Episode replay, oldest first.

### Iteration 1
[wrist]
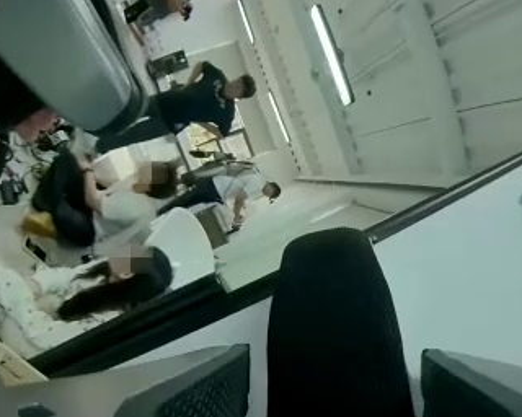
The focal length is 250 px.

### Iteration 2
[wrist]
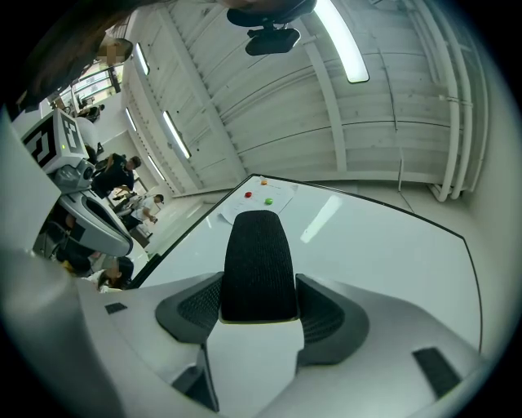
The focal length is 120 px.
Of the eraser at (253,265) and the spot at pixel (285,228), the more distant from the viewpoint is the spot at pixel (285,228).
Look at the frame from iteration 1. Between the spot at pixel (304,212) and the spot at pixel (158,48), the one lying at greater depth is the spot at pixel (158,48).
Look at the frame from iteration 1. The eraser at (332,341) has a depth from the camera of 0.1 meters.
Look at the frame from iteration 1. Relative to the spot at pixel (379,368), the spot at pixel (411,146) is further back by 2.0 meters.
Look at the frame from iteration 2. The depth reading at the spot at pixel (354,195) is 0.4 meters.
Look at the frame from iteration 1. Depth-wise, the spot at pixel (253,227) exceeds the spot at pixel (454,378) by 3.9 meters.
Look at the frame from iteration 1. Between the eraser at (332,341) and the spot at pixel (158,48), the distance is 6.5 meters.
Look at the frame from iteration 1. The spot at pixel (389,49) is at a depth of 1.9 meters.
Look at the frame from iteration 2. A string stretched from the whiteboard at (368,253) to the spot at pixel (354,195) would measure 0.3 meters.
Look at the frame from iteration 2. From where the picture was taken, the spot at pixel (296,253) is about 0.3 meters away.
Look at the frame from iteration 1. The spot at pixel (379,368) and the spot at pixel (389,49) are 2.6 meters apart.
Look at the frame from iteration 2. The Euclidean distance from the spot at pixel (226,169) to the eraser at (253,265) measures 2.7 meters.
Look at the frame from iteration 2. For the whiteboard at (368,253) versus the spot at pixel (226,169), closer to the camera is the whiteboard at (368,253).
